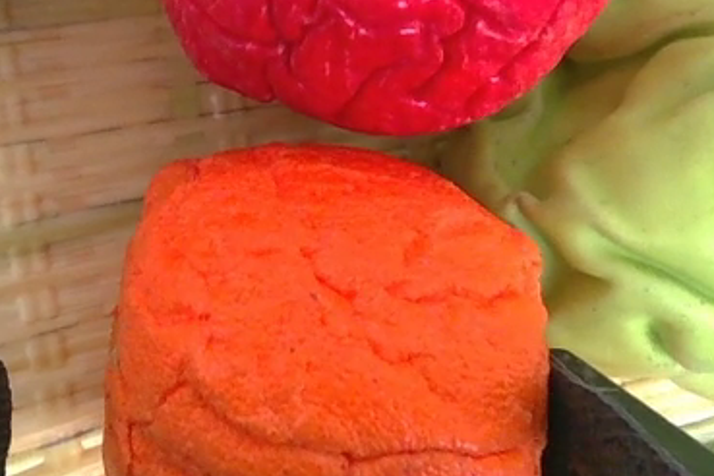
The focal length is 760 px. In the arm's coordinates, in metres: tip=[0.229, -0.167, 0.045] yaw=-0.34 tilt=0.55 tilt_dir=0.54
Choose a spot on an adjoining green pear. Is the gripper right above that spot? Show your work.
Adjoining green pear: at (685, 208)
Spot straight below the gripper: (267, 392)
Gap right in the picture ≈ 0.046 m
Gap up in the picture ≈ 0.024 m
Picture right, in the arm's axes = (cos(yaw), sin(yaw)) = (cos(-0.34), sin(-0.34)) = (0.943, -0.333)
Picture up, in the arm's axes = (-sin(yaw), cos(yaw)) = (0.333, 0.943)
Move = gap right × picture right + gap up × picture up = 0.046 × (0.943, -0.333) + 0.024 × (0.333, 0.943) = (0.051, 0.007) m
Goal = tip + move = (0.229, -0.167) + (0.051, 0.007) = (0.280, -0.160) m
Length of the move = √(0.051² + 0.007²) = 0.051 m
Lined up (within 0.02 m)? 0.051 ≥ 0.02, so no
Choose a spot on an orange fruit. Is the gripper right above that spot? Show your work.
Orange fruit: at (327, 370)
Spot straight below the gripper: (267, 392)
Gap right in the picture ≈ -0.001 m
Gap up in the picture ≈ 0.009 m
Picture right, in the arm's axes = (cos(yaw), sin(yaw)) = (cos(-0.34), sin(-0.34)) = (0.943, -0.333)
Picture up, in the arm's axes = (-sin(yaw), cos(yaw)) = (0.333, 0.943)
Move = gap right × picture right + gap up × picture up = -0.001 × (0.943, -0.333) + 0.009 × (0.333, 0.943) = (0.002, 0.009) m
Goal = tip + move = (0.229, -0.167) + (0.002, 0.009) = (0.231, -0.158) m
Length of the move = √(0.002² + 0.009²) = 0.009 m
Lined up (within 0.02 m)? 0.009 < 0.02, so yes
